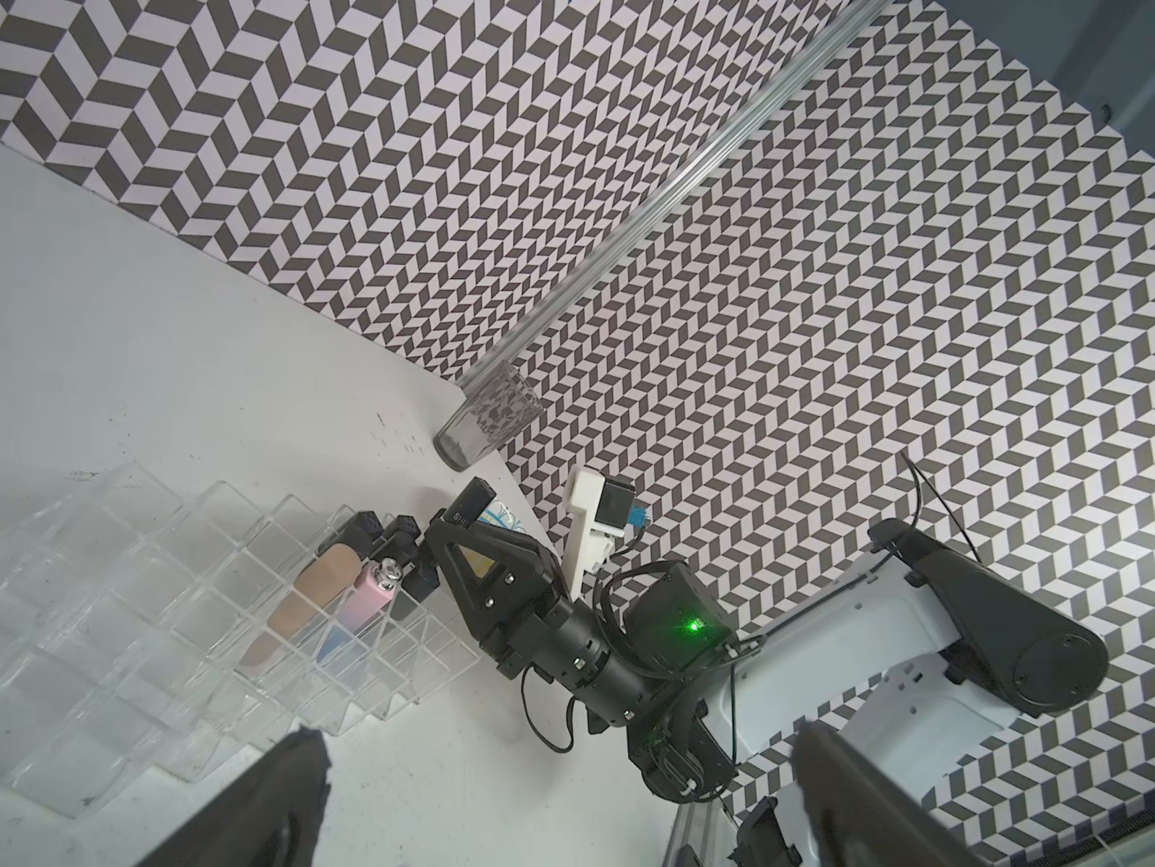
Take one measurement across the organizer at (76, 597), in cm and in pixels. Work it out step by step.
Actual size: about 16.0 cm
Edges: (95, 483), (189, 780)
Size in the image = sqrt((189 - 95)^2 + (780 - 483)^2) = 312 px
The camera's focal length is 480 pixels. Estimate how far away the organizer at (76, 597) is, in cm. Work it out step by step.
Distance = focal length * actual size / size in the image = 480 * 16.0 / 312 = 24.6 cm
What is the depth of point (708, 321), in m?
0.80
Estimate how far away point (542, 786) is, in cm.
42.4
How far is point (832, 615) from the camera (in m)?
0.35
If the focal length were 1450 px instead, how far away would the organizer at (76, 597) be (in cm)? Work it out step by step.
Distance = focal length * actual size / size in the image = 1450 * 16.0 / 312 = 74.4 cm
